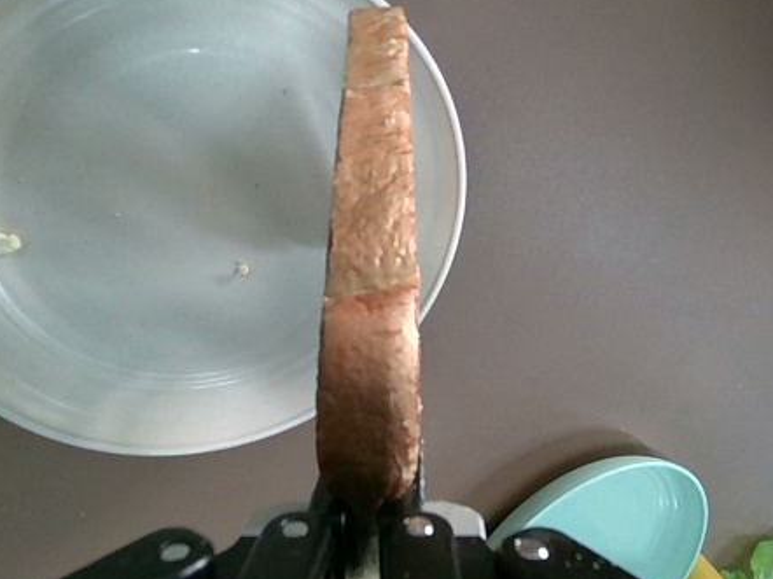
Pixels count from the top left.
The photo shows the mint-green plate at 637,509, relative to the slice, on the right.
The way the slice must go, vertically in the frame, to land at the mint-green plate at 637,509 is down.
the depth move for the mint-green plate at 637,509 to reach the slice, relative to the camera, is closer
